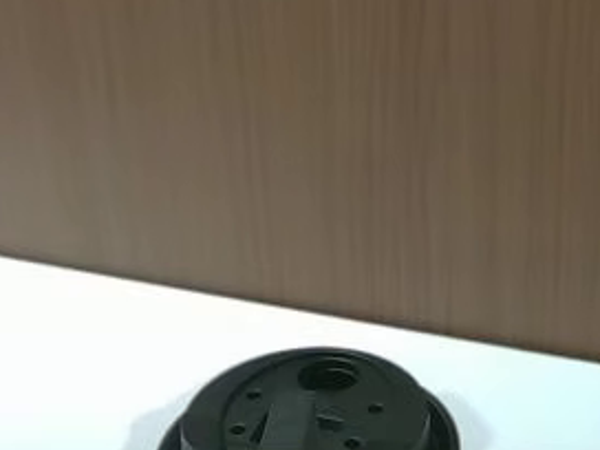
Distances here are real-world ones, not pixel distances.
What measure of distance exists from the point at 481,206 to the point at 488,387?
9.5 centimetres

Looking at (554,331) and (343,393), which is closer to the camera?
(343,393)

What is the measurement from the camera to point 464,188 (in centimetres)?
45.4

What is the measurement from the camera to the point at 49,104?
1.855 ft

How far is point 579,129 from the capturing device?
0.411 meters

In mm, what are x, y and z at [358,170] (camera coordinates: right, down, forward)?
(33, -30, 480)

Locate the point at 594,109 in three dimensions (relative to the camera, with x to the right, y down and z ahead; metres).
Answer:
(0.142, -0.056, 0.404)

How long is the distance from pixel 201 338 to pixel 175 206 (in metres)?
0.088

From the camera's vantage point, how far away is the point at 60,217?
0.600m

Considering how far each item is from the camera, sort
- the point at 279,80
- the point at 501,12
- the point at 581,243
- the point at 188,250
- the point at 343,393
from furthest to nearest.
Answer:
1. the point at 188,250
2. the point at 279,80
3. the point at 581,243
4. the point at 501,12
5. the point at 343,393

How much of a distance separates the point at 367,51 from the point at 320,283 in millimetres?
146

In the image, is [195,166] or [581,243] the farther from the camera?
[195,166]

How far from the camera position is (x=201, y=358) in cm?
49.3

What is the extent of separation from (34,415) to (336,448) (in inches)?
10.17

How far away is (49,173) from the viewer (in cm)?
58.9

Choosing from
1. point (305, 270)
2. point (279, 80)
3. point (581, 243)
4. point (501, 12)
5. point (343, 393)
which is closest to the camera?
point (343, 393)

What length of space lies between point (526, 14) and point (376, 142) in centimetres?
10.9

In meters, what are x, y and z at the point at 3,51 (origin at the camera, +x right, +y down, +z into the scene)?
(-0.178, -0.106, 0.565)

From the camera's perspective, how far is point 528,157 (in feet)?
1.410

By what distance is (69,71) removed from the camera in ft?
1.796

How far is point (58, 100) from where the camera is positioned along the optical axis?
0.561 m

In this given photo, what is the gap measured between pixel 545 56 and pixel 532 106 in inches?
1.04

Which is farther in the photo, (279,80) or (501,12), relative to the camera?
(279,80)
